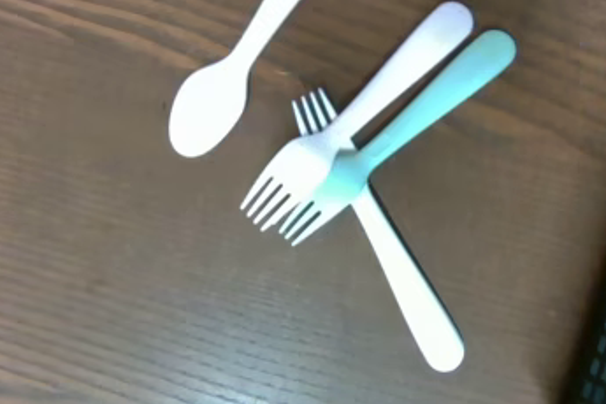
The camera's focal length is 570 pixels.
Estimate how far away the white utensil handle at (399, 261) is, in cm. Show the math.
True span: about 10.7 cm
Edge pixels: (364, 190), (453, 370)
Span in the image = sqrt((453 - 364)^2 + (370 - 190)^2) = 201 px
Distance from the camera = focal length * true span / span in the image = 570 * 10.7 / 201 = 30.3 cm
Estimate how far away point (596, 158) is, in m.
0.310
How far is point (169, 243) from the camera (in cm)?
29.8
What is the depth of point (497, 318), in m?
0.308
